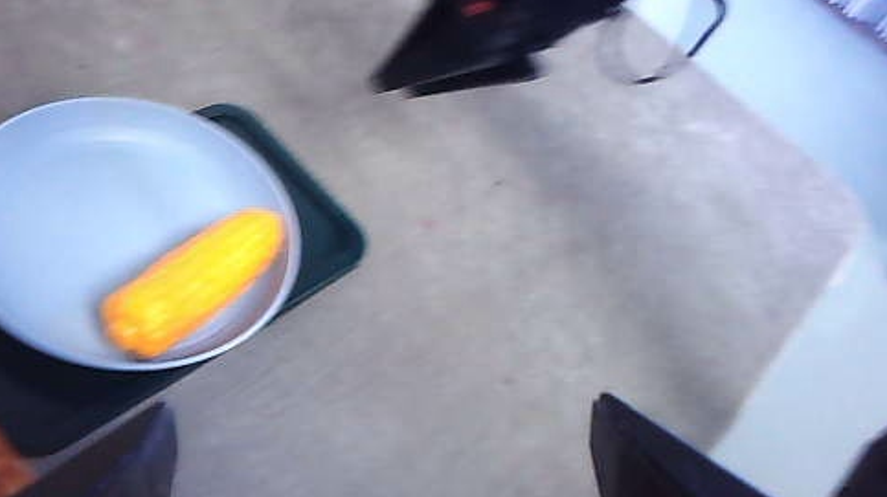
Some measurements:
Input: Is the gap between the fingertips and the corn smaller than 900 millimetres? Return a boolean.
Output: True
